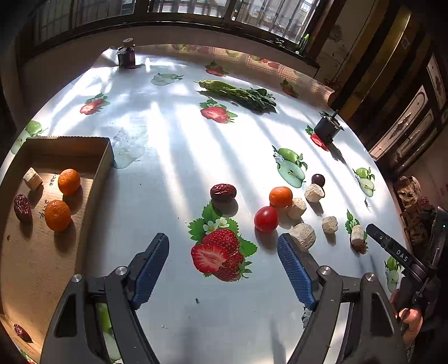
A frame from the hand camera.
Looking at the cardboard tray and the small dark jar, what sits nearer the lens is the cardboard tray.
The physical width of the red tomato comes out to 0.03 m.
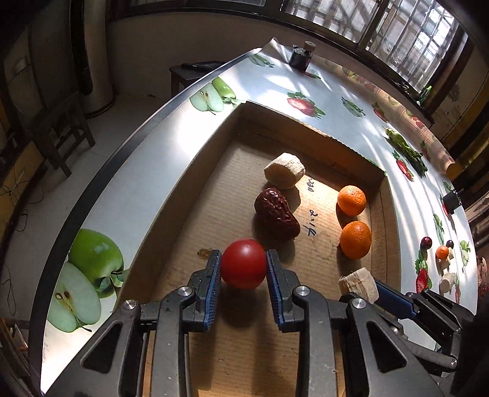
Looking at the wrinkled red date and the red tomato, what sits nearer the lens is the red tomato.
